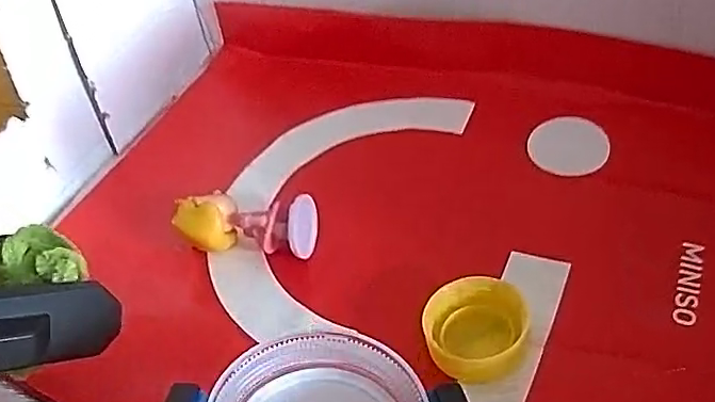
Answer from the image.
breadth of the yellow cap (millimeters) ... 30
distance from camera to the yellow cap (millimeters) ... 187
